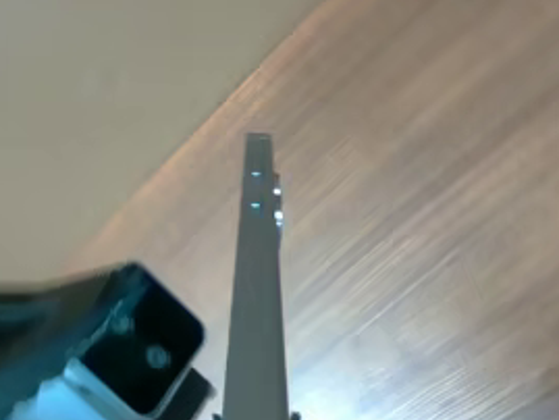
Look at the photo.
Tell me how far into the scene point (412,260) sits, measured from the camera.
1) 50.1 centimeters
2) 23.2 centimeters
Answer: 1)
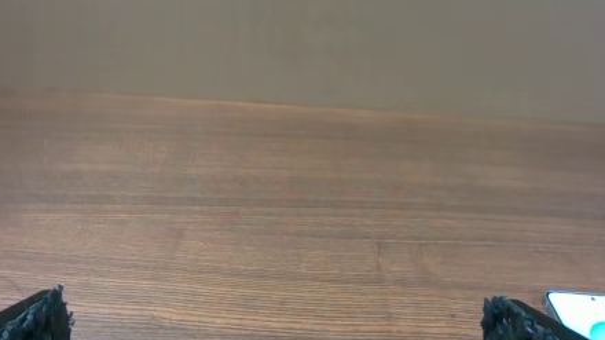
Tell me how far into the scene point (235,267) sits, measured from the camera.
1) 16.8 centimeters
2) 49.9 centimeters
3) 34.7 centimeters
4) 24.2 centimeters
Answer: 3)
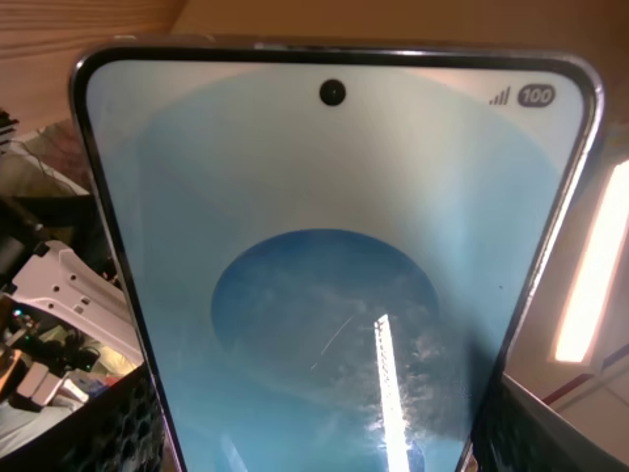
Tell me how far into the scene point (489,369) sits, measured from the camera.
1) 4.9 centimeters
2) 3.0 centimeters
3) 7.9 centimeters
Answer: 3)
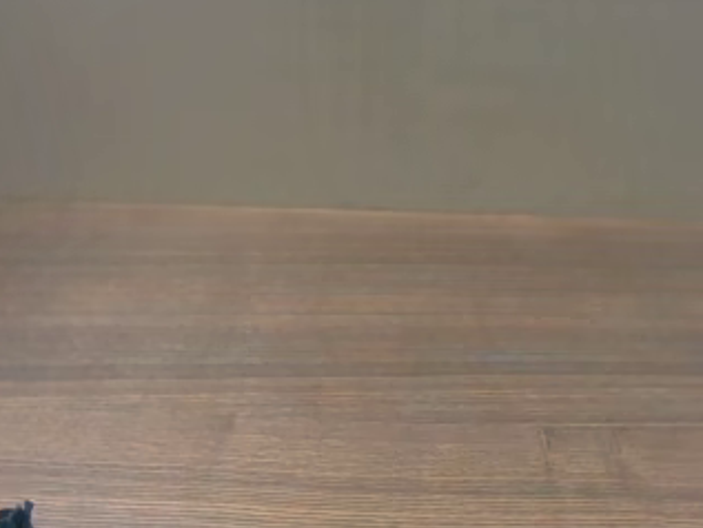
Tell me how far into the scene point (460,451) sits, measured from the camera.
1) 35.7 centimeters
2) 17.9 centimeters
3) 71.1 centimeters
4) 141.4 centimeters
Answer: 1)
